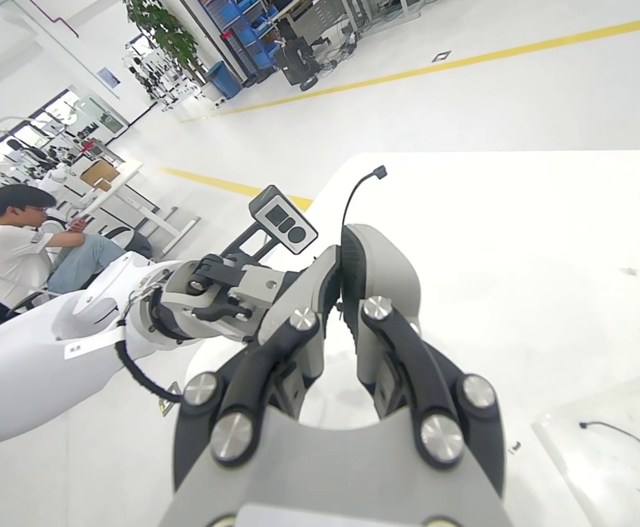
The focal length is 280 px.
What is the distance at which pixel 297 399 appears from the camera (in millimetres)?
90

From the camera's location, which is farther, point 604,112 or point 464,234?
point 604,112

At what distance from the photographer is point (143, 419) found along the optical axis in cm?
172.7

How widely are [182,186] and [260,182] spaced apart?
1.597 metres

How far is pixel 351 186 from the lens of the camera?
1.982 ft

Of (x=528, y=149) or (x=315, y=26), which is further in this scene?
(x=315, y=26)

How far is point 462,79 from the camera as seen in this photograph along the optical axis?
181.1 cm

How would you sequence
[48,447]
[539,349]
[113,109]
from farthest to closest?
[113,109]
[48,447]
[539,349]

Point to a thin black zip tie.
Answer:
(353, 191)

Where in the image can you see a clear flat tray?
(635,481)

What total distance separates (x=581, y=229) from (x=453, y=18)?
3.267 metres

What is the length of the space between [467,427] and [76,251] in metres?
2.640

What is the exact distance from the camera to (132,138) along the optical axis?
564.9 centimetres

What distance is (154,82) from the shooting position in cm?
550.1

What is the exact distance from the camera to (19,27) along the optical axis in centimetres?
465.0

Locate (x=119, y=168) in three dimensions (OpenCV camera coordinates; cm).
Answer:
(-187.5, -91.6, 271.3)

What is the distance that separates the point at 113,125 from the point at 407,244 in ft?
23.791

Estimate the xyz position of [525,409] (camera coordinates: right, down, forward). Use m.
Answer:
(0.193, 0.135, 0.256)

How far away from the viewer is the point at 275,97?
384.5cm
